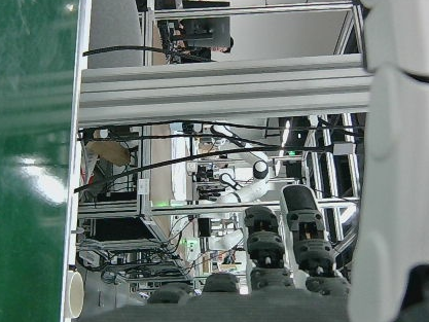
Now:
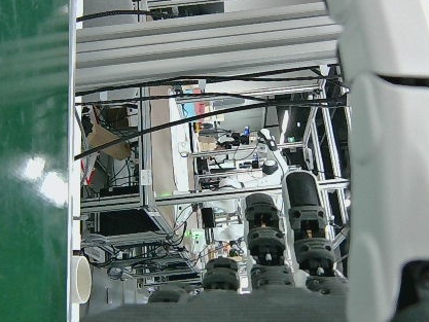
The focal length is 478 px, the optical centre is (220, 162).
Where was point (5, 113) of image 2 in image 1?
[14, 186]
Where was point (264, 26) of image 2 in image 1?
[261, 76]
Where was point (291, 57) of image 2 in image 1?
[285, 107]
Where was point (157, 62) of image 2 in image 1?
[158, 105]
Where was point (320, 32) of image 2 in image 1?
[313, 85]
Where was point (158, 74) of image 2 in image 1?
[158, 117]
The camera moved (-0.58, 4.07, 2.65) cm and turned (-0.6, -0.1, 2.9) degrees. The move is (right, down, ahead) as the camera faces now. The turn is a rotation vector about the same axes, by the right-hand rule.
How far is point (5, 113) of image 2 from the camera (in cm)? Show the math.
In image 1: (14, 186)
Lens distortion: small
With the camera's turn undone = (14, 186) rotated by (0.6, 0.1, -2.9) degrees = (16, 191)
Parallax in y = 191 - 113 = 78 px
Pixels from centre = 191 - 162 = 29 px
Depth = (focal length * move down - pixels from centre * move ahead) / parallax = (478 * 4.07 - 29 * 2.65) / 78 = (1945.46 - 76.85) / 78 = 1868.61 / 78 = 24.0 cm
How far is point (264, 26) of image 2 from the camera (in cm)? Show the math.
In image 1: (261, 76)
Lens distortion: small
With the camera's turn undone = (261, 76) rotated by (0.6, 0.1, -2.9) degrees = (257, 69)
Parallax in y = 69 - 26 = 43 px
Pixels from centre = 69 - 162 = -93 px
Depth = (focal length * move down - pixels from centre * move ahead) / parallax = (478 * 4.07 - (-93) * 2.65) / 43 = (1945.46 - (-246.45)) / 43 = 2191.91 / 43 = 51.0 cm
